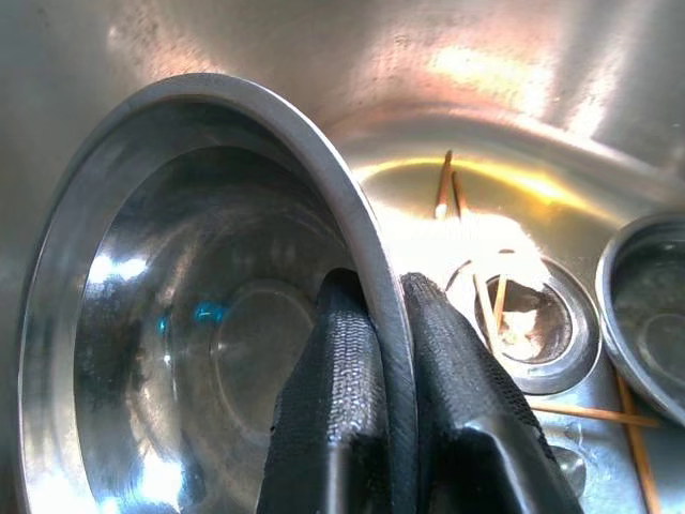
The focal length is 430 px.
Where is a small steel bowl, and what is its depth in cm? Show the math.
Pixel: (640, 270)
Opposite edges: (640, 218), (640, 393)
Size in the image = 393 - 218 = 175 px
Actual size ≈ 11.7 cm
Depth = focal length × actual size / size in the image = 430 × 11.7 / 175 = 28.7 cm
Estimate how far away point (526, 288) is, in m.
0.326
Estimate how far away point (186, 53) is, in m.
0.214
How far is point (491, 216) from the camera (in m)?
0.353
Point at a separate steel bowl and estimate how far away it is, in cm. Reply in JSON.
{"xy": [208, 209], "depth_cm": 14.9}
